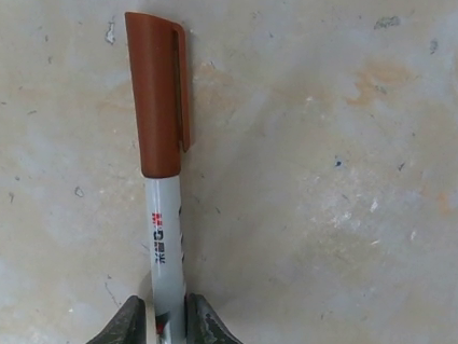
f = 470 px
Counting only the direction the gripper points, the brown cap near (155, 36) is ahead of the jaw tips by 0.034 meters.
